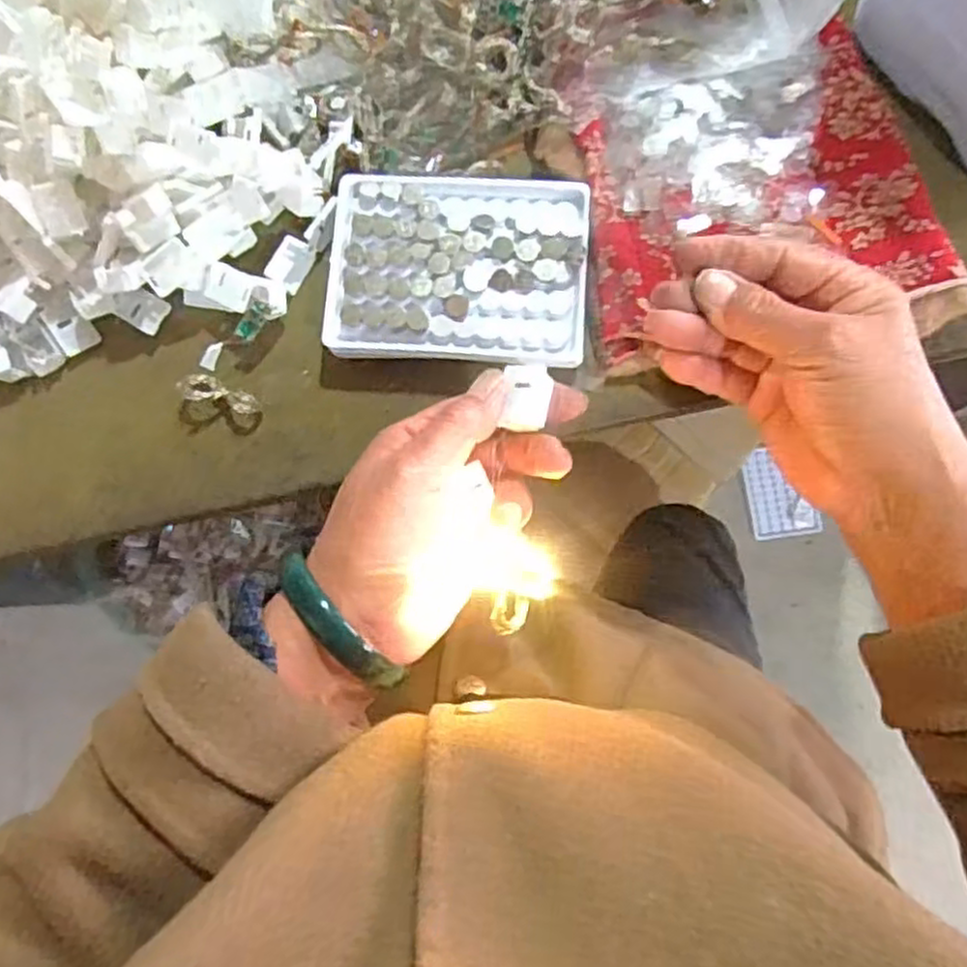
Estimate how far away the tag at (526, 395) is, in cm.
30.5
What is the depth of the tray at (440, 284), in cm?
37.7
